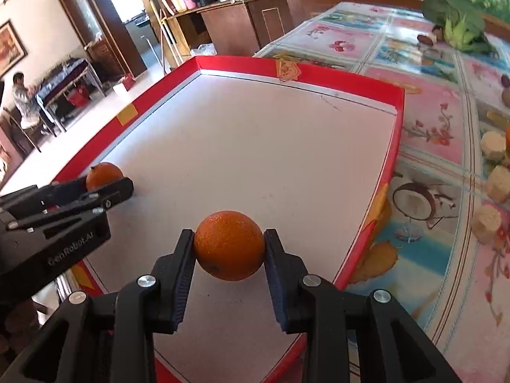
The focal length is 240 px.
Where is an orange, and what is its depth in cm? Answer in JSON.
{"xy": [228, 244], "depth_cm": 9.9}
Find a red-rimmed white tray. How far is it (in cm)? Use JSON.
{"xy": [301, 154], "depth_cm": 16.4}
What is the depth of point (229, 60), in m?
0.242
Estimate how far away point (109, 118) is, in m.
2.397
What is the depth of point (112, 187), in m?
0.162
